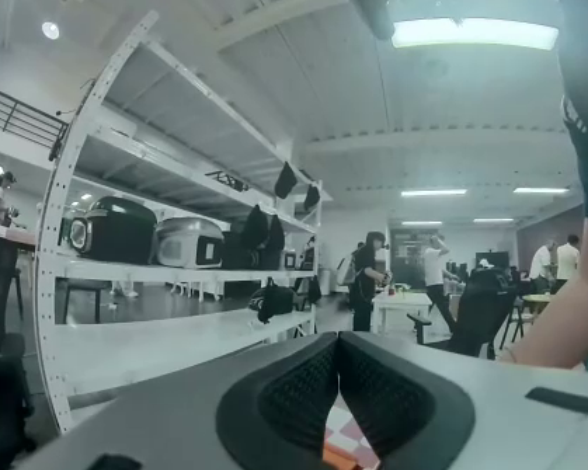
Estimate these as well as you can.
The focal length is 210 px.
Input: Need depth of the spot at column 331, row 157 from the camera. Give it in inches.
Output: Roughly 132.6 in.
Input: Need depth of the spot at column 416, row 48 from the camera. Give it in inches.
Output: Roughly 49.8 in.
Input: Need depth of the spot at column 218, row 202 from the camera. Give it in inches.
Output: Roughly 49.6 in.
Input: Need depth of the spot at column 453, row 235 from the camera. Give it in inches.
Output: Roughly 206.2 in.
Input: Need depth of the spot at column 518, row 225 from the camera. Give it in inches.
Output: Roughly 176.4 in.
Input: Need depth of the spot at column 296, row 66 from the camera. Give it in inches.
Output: Roughly 68.2 in.
